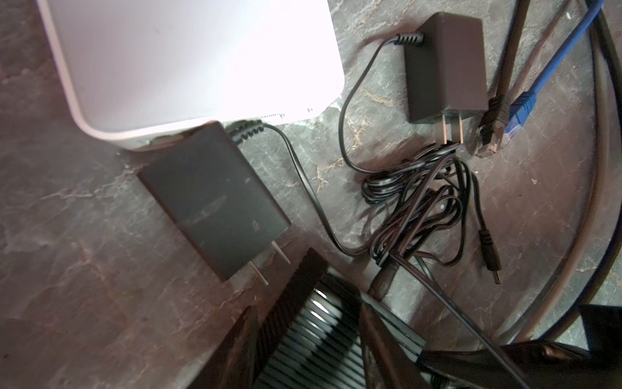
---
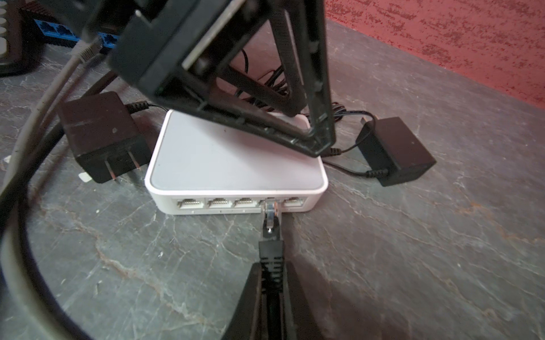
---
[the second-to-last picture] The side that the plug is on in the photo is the right.
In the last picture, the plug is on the left.
